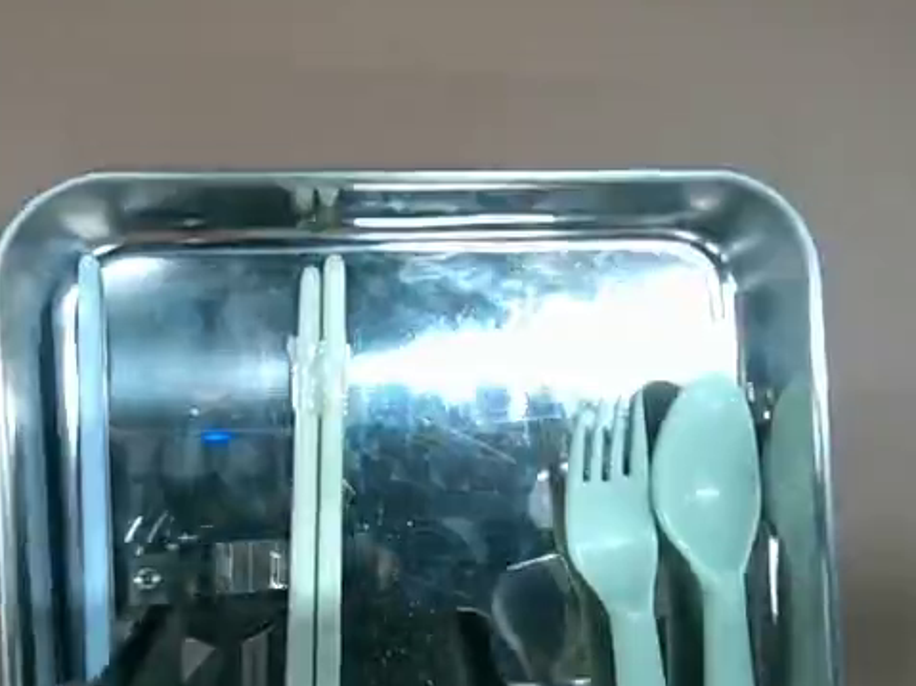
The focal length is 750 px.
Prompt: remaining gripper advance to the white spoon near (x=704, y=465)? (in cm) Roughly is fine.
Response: Close to 5 cm.

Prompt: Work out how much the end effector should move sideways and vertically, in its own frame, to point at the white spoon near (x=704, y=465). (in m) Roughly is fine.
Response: It's 0.10 m to the right and 0.03 m up.

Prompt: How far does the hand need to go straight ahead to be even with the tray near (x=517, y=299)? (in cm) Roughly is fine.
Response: The tray near (x=517, y=299): 5 cm.

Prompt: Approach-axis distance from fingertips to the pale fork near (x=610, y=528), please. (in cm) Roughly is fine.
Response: Roughly 5 cm ahead of the tips.

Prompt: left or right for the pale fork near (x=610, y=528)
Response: From what I can see, right.

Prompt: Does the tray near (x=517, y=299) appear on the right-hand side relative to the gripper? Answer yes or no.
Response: yes

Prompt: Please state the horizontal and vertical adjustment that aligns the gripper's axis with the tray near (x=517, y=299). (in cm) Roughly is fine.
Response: In gripper coordinates, pointing the fingers straight at the tray near (x=517, y=299) calls for a shift of 5 cm to the right and 7 cm up.

